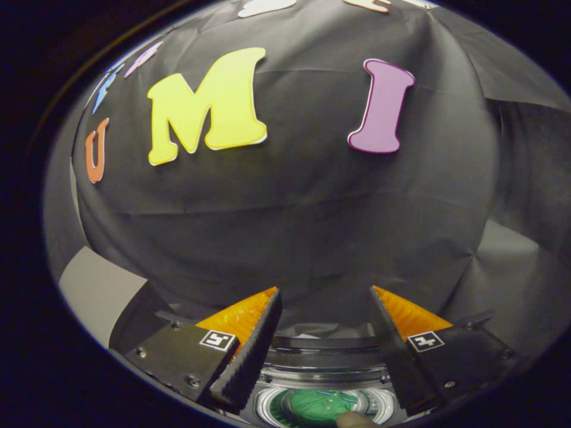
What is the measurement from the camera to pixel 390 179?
1.348 ft

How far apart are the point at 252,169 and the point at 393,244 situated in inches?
17.48

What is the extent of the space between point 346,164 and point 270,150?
179 millimetres

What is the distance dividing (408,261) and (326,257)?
25.4 cm

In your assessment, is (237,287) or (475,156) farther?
(237,287)

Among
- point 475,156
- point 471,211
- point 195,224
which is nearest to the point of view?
point 475,156

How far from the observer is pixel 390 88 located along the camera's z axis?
11.54 inches

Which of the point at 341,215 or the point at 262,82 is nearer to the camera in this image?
the point at 262,82

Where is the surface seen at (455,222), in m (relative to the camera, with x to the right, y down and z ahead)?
(0.439, 0.026, 0.353)

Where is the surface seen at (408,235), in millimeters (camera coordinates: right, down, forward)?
(334, 70, 444)

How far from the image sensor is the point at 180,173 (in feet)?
1.493

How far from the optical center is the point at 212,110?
1.188 ft

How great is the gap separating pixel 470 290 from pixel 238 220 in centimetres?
73.2

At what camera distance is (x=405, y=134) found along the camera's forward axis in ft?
1.166

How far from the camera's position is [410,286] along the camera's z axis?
485 millimetres

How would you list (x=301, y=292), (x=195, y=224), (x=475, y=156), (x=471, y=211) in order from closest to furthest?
(x=475, y=156) → (x=471, y=211) → (x=195, y=224) → (x=301, y=292)

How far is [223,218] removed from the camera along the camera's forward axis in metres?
0.507

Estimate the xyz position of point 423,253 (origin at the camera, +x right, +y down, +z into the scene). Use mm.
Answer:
(386, 133, 431)

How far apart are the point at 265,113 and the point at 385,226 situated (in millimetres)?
448

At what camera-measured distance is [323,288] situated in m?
0.602

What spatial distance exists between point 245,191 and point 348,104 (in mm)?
335

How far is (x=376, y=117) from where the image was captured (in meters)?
0.343
